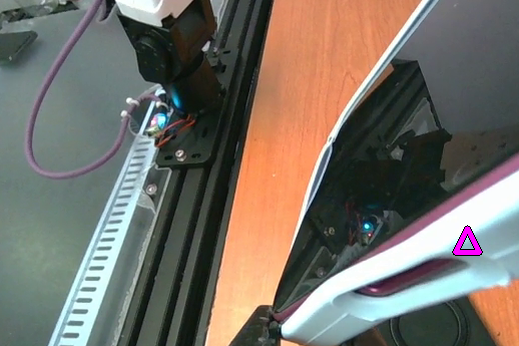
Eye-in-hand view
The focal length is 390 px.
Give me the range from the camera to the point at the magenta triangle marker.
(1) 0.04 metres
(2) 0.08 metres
1
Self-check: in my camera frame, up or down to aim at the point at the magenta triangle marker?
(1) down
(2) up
2
